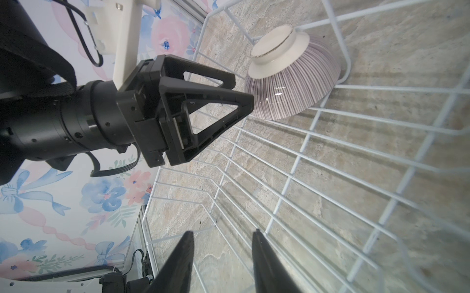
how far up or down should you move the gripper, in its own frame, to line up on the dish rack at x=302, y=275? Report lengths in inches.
4.3 inches down

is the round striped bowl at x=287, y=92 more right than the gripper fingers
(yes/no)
yes

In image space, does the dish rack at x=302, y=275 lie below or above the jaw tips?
below

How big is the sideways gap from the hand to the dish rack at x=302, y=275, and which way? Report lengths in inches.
3.5 inches right

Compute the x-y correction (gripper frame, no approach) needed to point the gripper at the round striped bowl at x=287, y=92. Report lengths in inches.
2.7 inches right, 2.3 inches up

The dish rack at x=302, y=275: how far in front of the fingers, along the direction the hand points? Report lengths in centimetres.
3.7 centimetres

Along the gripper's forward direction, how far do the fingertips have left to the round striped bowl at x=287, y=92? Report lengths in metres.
0.108 metres

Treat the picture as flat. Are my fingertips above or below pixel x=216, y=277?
above

